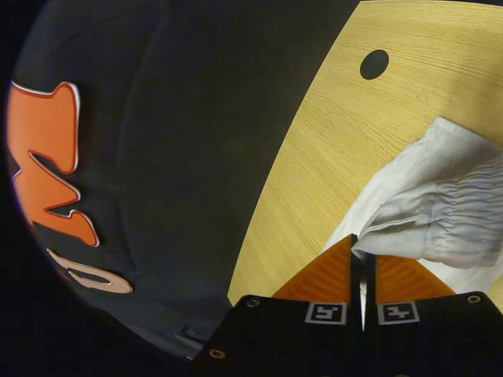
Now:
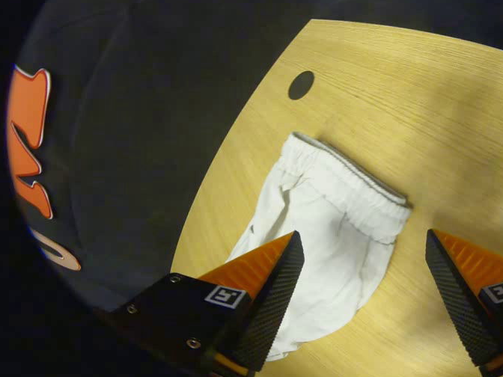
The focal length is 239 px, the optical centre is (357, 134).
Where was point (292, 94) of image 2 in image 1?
[365, 74]
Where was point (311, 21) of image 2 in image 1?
[363, 3]
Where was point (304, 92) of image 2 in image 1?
[380, 70]
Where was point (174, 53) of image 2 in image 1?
[228, 43]
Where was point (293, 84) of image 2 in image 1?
[363, 64]
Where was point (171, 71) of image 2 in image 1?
[226, 63]
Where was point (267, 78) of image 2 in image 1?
[327, 62]
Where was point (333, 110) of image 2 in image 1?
[422, 84]
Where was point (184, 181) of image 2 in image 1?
[248, 180]
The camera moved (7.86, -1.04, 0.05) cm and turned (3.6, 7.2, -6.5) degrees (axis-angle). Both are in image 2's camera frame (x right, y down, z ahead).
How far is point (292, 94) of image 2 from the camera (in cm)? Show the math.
Same point in image 1: (365, 74)
Lens distortion: too large to triangulate
Estimated depth ≈ 35.2 cm
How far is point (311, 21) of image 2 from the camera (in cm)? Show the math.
Same point in image 1: (363, 3)
Lens distortion: too large to triangulate
Estimated depth ≈ 43.5 cm
